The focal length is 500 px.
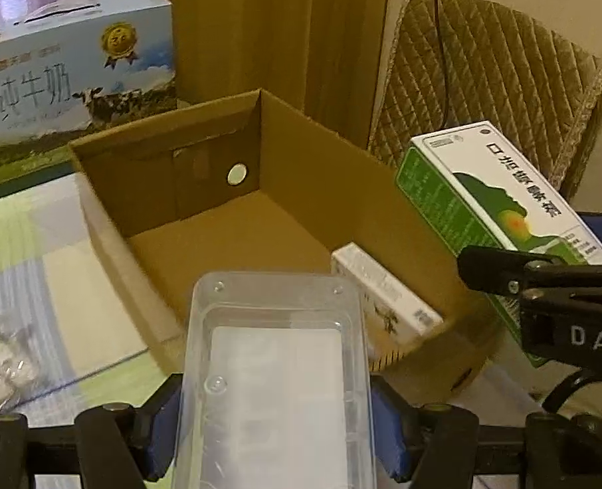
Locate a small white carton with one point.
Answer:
(383, 299)

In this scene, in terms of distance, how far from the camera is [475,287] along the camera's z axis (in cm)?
19.5

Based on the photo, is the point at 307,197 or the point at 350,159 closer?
the point at 350,159

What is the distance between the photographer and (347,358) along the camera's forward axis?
14.0 centimetres

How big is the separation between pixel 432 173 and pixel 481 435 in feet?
0.471

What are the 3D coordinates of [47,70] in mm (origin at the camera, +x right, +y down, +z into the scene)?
(-294, -207, 503)

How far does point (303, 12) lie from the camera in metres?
0.839

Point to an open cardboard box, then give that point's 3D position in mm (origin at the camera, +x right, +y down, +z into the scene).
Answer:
(282, 212), at (-20, -36, 559)

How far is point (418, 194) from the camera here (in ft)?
0.741

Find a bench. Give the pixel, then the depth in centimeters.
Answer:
(35,265), 46.8 centimeters

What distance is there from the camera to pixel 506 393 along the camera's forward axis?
384mm

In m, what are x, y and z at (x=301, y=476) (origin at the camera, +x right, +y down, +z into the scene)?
(0.001, 0.060, 0.119)

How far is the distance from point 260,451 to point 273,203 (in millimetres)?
458

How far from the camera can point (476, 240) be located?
0.661 feet

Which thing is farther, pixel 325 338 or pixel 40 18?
pixel 40 18

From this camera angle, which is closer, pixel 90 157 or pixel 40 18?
pixel 90 157

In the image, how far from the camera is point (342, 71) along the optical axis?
982mm

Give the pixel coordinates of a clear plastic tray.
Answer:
(277, 397)

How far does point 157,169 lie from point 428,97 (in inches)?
22.67

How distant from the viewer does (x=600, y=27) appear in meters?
0.613

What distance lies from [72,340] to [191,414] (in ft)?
1.068
